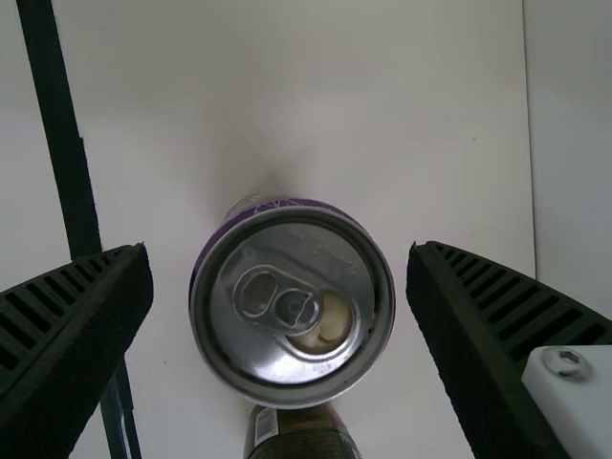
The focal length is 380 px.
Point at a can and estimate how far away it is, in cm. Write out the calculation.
Location: (292, 295)
Endpoints: (230, 386), (350, 218)
Size in the image = sqrt((350 - 230)^2 + (386 - 218)^2) = 206 px
Actual size: about 5.5 cm
Depth = focal length * actual size / size in the image = 380 * 5.5 / 206 = 10.1 cm
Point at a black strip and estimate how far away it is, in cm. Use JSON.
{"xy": [67, 150], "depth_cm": 22.3}
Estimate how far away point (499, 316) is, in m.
0.08
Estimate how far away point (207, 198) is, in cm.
23.9
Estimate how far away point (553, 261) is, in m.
0.28
